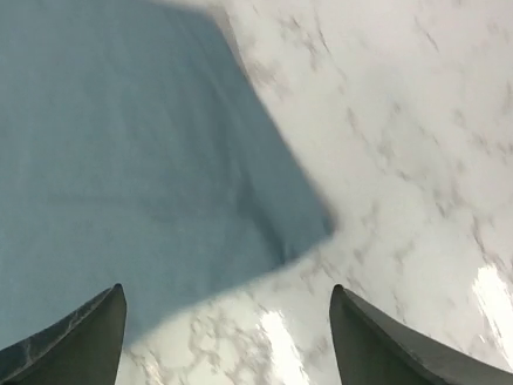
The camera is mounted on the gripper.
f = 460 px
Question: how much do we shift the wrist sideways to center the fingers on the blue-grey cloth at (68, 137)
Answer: 6.1 in to the left, more or less.

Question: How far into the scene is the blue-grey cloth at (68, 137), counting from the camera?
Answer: About 17.5 in.

